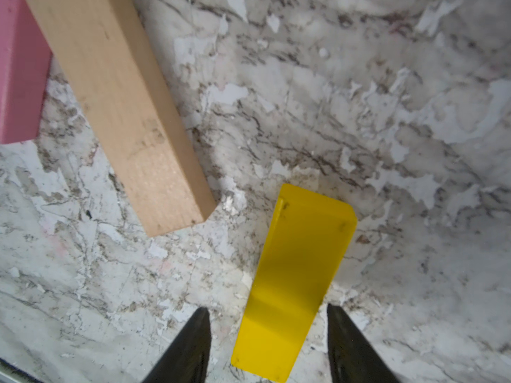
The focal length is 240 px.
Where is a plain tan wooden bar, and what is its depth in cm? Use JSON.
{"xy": [84, 12], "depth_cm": 7.7}
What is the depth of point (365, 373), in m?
0.064
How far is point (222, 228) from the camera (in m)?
0.112
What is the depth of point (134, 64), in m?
0.080
